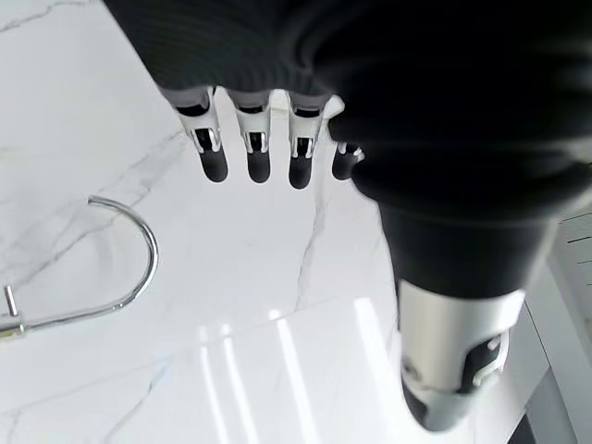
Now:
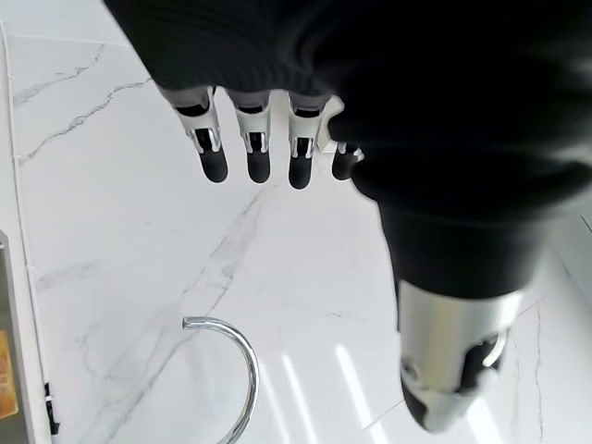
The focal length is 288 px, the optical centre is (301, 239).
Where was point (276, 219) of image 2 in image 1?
hidden
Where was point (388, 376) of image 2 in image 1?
[283, 296]
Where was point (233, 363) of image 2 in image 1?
[140, 257]
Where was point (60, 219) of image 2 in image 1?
out of view
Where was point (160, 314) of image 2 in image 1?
[74, 202]
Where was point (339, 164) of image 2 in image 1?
on the gripper
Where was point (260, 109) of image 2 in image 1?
on the gripper
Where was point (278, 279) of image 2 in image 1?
[196, 199]
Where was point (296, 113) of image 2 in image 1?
on the gripper
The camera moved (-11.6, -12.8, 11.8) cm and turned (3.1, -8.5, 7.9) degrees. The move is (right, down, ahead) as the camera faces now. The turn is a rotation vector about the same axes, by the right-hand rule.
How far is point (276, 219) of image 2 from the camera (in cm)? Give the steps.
Same point in image 1: hidden, so can't triangulate
Depth by eye ≈ 73.9 cm
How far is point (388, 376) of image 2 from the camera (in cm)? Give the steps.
Same point in image 1: (283, 296)
Lens distortion: small
With the camera's turn undone = (283, 296) rotated by (-3.1, 8.5, -7.9) degrees = (335, 312)
Parallax in y = 312 - 376 = -64 px
Pixels from centre = 312 - 239 = 73 px
Depth = (focal length * move down - pixels from centre * move ahead) / parallax = (288 * (-12.8) - 73 * 11.8) / (-64) = (-3686.4 - 861.4) / (-64) = -4547.8 / (-64) = 71.1 cm
